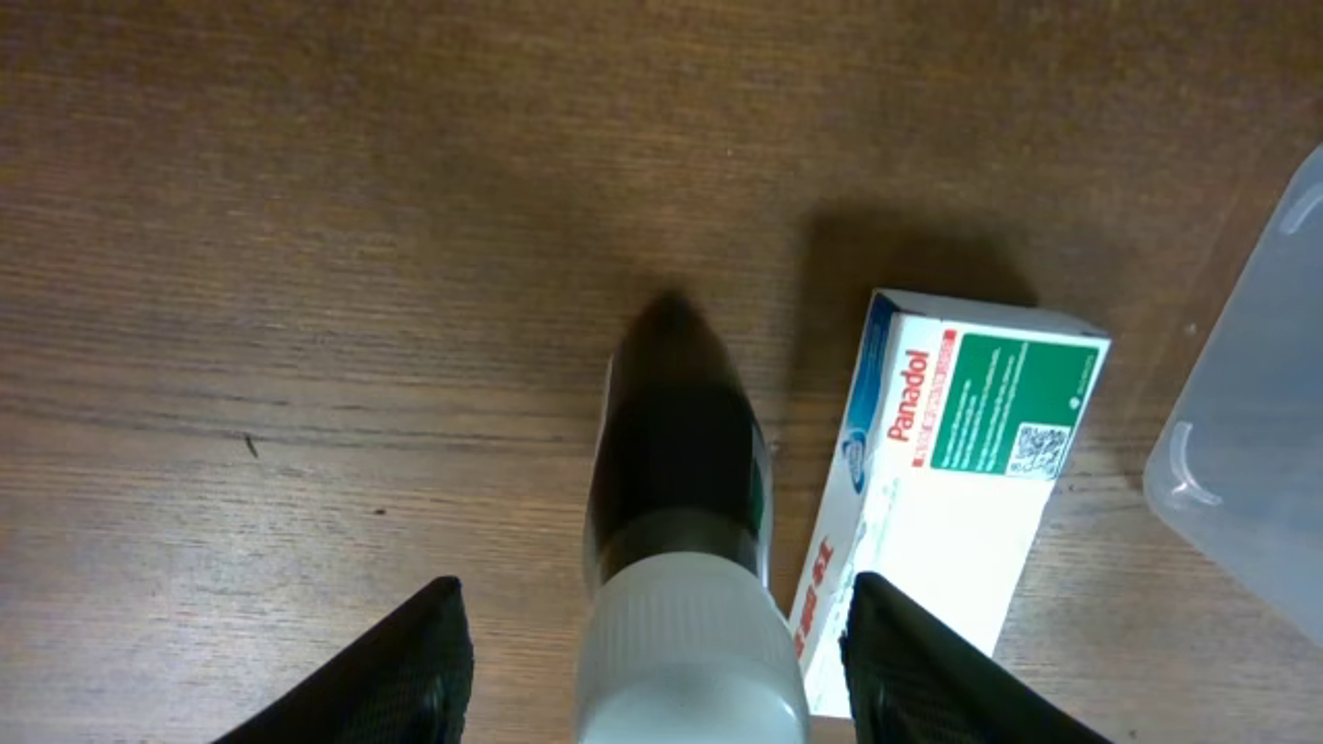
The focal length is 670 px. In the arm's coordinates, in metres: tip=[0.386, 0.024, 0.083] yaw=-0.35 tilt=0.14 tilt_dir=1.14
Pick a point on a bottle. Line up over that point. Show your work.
Bottle: at (691, 678)
Going straight down, the gripper lands at: (656, 611)
Error right in the image ~ 0.004 m
Error up in the image ~ 0.007 m, ignoring height (the point only appears below the landing spot because of the viewpoint)
Image right, in the arm's axes = (cos(yaw), sin(yaw)) = (cos(-0.35), sin(-0.35)) = (0.939, -0.343)
Image up, in the arm's axes = (-sin(yaw), cos(yaw)) = (0.343, 0.939)
Move = error right * image right + error up * image up = 0.004 * (0.939, -0.343) + 0.007 * (0.343, 0.939) = (0.006, 0.005) m
Target = tip + move = (0.386, 0.024) + (0.006, 0.005) = (0.392, 0.029) m
Length of the move = sqrt(0.006**2 + 0.005**2) = 0.008 m
Lined up already (within 0.02 m)? 0.008 < 0.02, so yes
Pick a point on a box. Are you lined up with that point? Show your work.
Box: at (976, 370)
Going straight down, the gripper lands at: (656, 611)
Error right in the image ~ 0.072 m
Error up in the image ~ 0.017 m
Image right, in the arm's axes = (cos(yaw), sin(yaw)) = (cos(-0.35), sin(-0.35)) = (0.939, -0.343)
Image up, in the arm's axes = (-sin(yaw), cos(yaw)) = (0.343, 0.939)
Move = error right * image right + error up * image up = 0.072 * (0.939, -0.343) + 0.017 * (0.343, 0.939) = (0.073, -0.009) m
Target = tip + move = (0.386, 0.024) + (0.073, -0.009) = (0.459, 0.015) m
Length of the move = sqrt(0.073**2 + (-0.009)**2) = 0.074 m
Lined up (within 0.02 m)? 0.074 >= 0.02, so no
